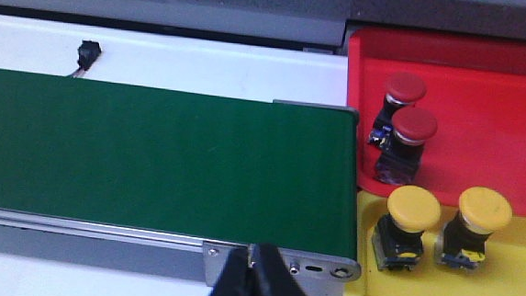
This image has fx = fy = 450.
true width of the red button near 405,86 (inches)	1.4
the red button near 405,86 depth from viewpoint (inches)	16.7
